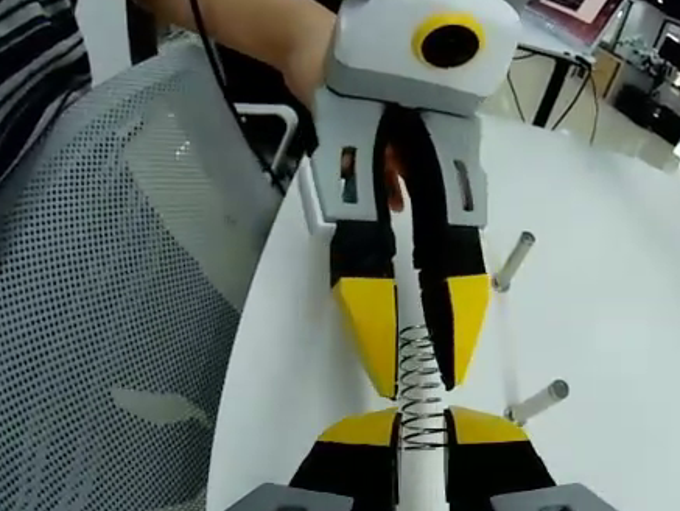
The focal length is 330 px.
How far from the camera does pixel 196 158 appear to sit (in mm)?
229

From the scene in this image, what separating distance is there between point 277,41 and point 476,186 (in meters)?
0.153

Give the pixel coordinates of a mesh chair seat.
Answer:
(89,366)

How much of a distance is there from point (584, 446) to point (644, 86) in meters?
5.513

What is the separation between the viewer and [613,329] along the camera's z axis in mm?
210

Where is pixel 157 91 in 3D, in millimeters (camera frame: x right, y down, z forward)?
(-134, -112, 184)

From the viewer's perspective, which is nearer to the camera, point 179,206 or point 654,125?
point 179,206

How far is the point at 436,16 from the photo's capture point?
3.46 inches

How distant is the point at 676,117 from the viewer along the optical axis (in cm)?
247.6

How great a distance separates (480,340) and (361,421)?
0.148m

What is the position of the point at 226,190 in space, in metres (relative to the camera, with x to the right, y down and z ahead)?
(-0.096, -0.053, 0.261)

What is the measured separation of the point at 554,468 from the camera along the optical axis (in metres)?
0.145

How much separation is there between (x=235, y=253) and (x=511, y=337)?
229mm

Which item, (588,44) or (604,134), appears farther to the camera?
(604,134)

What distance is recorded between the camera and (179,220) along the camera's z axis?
21.5cm

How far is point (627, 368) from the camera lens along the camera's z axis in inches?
7.22

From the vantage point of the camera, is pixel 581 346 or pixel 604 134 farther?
pixel 604 134

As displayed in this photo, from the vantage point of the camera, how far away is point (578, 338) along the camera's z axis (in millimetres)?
208
